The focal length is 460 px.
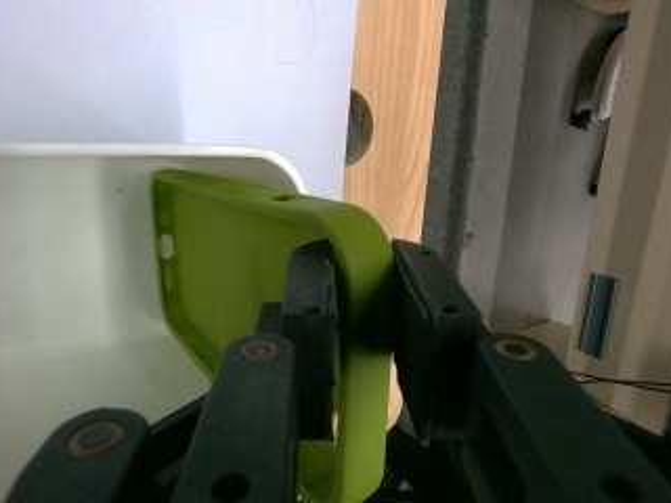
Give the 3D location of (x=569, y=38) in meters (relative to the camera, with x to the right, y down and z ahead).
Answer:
(0.777, -0.709, 1.533)

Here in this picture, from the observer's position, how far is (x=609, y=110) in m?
1.549

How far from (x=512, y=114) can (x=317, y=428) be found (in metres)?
1.534

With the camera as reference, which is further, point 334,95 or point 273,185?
point 334,95

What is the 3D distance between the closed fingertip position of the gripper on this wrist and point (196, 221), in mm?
99

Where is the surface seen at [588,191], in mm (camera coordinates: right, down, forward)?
(1001, -238, 1836)

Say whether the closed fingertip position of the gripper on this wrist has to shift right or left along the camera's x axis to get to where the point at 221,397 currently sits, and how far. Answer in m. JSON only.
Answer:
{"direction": "left", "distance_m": 0.020}

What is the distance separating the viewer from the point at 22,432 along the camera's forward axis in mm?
189

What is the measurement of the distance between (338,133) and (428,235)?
3.559ft

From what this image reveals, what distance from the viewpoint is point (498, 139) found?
1.417m

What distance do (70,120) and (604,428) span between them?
0.204 metres

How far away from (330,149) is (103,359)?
162mm

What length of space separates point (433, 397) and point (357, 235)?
3.3 centimetres

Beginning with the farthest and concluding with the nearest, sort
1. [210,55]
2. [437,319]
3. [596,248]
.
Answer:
[596,248], [210,55], [437,319]

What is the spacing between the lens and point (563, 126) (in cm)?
162.3

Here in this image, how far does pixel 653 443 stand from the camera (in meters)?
0.060

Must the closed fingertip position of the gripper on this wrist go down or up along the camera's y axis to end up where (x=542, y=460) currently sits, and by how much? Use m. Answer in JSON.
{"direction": "down", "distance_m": 0.017}

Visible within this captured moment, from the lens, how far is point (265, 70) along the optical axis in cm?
23.1

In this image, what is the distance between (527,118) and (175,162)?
1503mm

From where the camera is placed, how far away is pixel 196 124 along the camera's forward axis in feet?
0.705

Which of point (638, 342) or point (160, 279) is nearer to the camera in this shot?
point (160, 279)

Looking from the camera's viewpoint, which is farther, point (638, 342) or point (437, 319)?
point (638, 342)

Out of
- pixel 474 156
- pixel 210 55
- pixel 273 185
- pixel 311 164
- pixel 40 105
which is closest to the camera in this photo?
pixel 273 185

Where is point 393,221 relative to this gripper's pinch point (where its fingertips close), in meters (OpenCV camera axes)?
(0.037, -0.029, 0.224)

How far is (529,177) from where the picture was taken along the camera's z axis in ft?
5.111

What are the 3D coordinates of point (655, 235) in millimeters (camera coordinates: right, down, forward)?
(736, -37, 1069)

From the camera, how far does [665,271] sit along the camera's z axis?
41.54 inches
